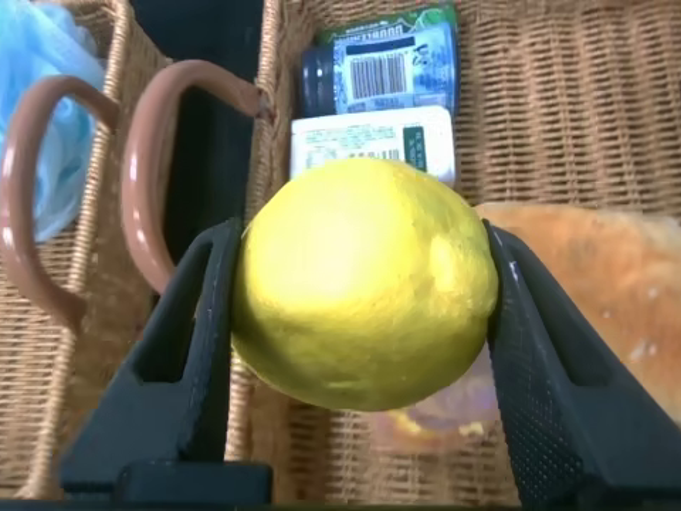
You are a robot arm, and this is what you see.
1. Estimate how far from the lens the packet located at (x=373, y=135) is.
Options: 36 cm | 22 cm
22 cm
2. How far is point (x=264, y=30) beyond point (x=369, y=301) as seen from the camera?
Options: 1 cm | 3 cm | 13 cm | 6 cm
13 cm
3. Give me the depth of point (x=182, y=318).
Options: 10 cm | 45 cm | 5 cm | 21 cm
10 cm
4. Now determine: the yellow lemon located at (x=362, y=286) or point (x=632, y=295), which is farther from the camera?
Options: point (x=632, y=295) | the yellow lemon located at (x=362, y=286)
point (x=632, y=295)
5. How far off is point (x=104, y=215) from whoever took this picture?
Options: 49 cm | 10 cm | 23 cm
23 cm
6. What's the distance from my viewpoint to point (x=308, y=425)?
Options: 14 cm | 23 cm
23 cm
7. Check whether the distance from the camera to point (x=26, y=66) exceeds 40 cm.
Options: No | Yes
No
